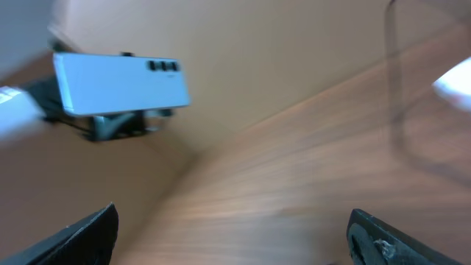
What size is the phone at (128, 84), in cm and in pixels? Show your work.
True size ~ 14.0 cm
Edges: (59, 84), (185, 84)
Apparent size = 185 - 59 = 126 px
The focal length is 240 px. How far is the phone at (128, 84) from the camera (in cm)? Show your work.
Distance = focal length * true size / apparent size = 240 * 14.0 / 126 = 26.7 cm
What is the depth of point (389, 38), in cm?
51.2
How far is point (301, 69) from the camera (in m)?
0.650
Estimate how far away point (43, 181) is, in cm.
81.7
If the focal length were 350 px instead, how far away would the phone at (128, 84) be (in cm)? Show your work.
Distance = focal length * true size / apparent size = 350 * 14.0 / 126 = 38.9 cm
